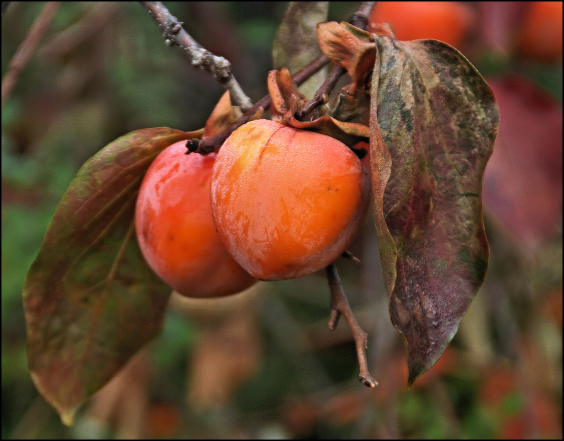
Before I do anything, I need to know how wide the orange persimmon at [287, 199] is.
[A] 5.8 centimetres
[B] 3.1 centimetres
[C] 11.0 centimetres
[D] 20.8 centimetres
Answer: [A] 5.8 centimetres
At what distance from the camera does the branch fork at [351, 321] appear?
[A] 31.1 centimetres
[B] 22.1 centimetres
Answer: [A] 31.1 centimetres
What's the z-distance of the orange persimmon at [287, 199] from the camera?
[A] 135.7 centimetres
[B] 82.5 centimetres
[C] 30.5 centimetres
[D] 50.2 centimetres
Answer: [C] 30.5 centimetres
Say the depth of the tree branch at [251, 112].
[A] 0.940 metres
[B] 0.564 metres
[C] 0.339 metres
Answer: [C] 0.339 metres
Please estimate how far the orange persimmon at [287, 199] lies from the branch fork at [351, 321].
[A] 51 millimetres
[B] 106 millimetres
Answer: [A] 51 millimetres
